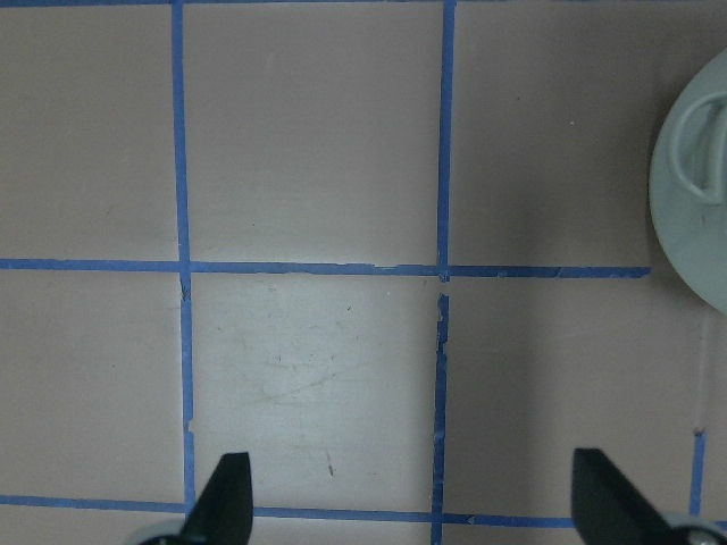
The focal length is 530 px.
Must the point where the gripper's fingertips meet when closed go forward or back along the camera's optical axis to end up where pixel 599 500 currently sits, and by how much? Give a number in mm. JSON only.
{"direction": "back", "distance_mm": 32}

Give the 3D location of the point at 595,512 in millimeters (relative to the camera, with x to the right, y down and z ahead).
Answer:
(57, 60, 131)

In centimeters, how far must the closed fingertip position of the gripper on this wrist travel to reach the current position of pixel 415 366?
33.4

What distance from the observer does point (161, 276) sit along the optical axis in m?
0.49

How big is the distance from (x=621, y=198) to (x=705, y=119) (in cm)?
11.6

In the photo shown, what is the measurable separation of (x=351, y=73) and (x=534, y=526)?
457 mm

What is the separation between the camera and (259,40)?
1.525 ft

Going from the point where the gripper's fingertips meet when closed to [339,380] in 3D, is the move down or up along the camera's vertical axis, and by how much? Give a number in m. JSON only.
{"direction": "down", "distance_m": 0.045}

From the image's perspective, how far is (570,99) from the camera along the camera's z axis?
1.500ft

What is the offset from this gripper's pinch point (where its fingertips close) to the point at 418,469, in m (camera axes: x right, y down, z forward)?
(0.036, 0.131, 0.343)

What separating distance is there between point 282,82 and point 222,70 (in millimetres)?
55

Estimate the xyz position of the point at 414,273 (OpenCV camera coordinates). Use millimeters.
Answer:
(42, 1, 482)

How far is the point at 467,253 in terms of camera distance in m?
0.48

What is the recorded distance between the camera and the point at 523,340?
484 mm

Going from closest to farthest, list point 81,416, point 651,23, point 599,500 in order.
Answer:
1. point 599,500
2. point 651,23
3. point 81,416

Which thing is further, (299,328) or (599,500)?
(299,328)

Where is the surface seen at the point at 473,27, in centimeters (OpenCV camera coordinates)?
(9.1, -21.1, 45.4)

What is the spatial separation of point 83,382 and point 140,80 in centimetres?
29.2

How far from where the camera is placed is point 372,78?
0.46 m

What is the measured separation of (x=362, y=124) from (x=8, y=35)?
33.4 cm

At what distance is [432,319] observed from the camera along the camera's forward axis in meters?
0.49

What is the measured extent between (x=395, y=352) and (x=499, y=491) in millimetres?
167

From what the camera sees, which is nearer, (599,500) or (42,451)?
(599,500)

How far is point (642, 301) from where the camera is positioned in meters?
0.47

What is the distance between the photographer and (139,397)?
0.51 metres

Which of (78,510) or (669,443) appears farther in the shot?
(78,510)

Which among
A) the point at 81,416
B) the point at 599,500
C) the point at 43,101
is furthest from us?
the point at 81,416
